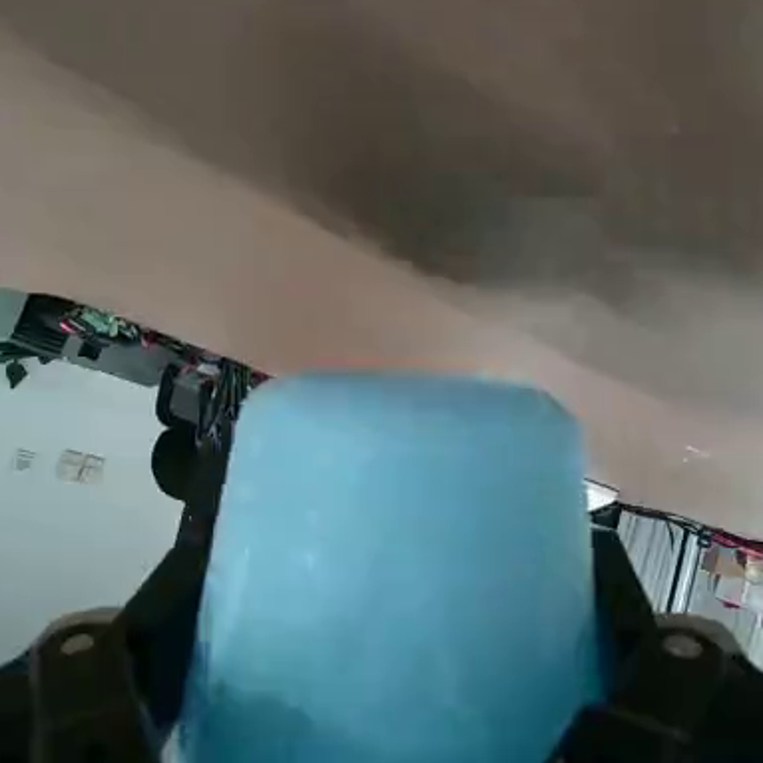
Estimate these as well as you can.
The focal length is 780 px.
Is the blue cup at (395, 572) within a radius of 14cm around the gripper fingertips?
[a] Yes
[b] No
a

